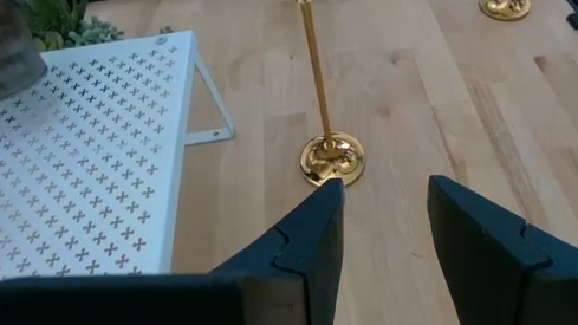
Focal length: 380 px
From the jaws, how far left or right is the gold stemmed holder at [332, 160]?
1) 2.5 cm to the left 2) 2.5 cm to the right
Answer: 1)
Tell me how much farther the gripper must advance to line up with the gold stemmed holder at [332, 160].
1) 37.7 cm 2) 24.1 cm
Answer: 2)
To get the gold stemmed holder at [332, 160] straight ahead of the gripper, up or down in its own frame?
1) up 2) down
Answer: 2)
